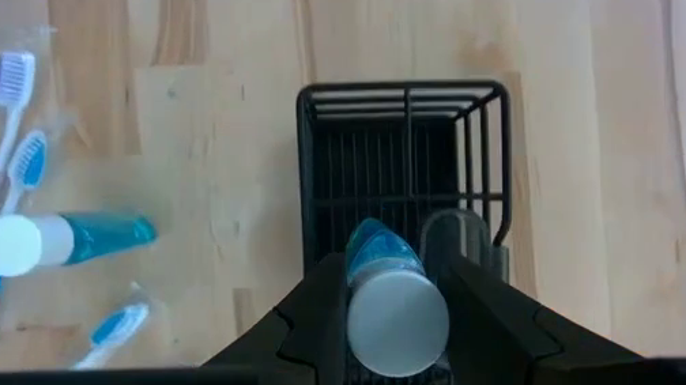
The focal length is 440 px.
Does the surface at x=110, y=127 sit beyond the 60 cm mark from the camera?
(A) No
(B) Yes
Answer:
A
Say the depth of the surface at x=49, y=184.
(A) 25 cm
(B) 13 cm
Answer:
A
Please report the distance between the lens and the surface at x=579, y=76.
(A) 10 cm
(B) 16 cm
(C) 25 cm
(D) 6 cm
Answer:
C
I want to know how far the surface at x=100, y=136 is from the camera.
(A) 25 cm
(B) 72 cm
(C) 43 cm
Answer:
A
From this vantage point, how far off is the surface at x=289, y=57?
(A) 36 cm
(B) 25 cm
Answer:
B
